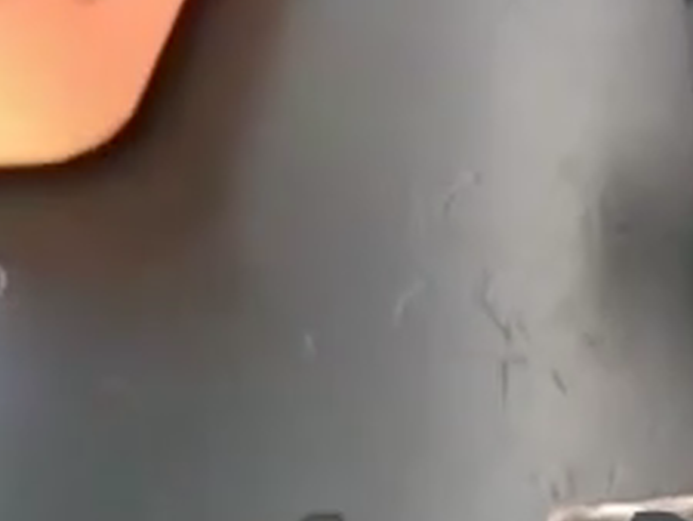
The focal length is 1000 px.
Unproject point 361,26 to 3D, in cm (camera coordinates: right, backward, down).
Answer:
(0.6, -37.9, -8.4)

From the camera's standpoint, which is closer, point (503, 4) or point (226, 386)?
point (226, 386)

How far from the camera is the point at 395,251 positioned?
1.004 feet

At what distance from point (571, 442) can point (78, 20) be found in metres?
0.213

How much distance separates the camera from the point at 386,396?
0.274 metres

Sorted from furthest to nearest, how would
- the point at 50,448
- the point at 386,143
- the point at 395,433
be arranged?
the point at 386,143 > the point at 50,448 > the point at 395,433

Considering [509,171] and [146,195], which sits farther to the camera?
[146,195]

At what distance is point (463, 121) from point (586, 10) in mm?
60

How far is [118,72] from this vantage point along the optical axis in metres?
0.368

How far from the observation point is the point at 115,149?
14.98 inches

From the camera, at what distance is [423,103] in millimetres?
342

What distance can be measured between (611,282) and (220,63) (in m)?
0.186

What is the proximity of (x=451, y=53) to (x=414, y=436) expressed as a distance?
0.149 meters

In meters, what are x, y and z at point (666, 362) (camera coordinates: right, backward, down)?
(0.083, -0.253, 0.026)

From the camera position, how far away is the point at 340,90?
0.360 m

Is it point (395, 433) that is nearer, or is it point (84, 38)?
point (395, 433)

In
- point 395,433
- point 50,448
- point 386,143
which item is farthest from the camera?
point 386,143

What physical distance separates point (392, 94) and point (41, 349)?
145mm

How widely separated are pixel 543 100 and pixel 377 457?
0.133m

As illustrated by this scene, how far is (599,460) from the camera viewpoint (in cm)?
24.2

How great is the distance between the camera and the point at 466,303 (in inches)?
11.21

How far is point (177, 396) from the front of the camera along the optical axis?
0.977ft

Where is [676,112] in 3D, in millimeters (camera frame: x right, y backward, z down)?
(100, -305, -44)
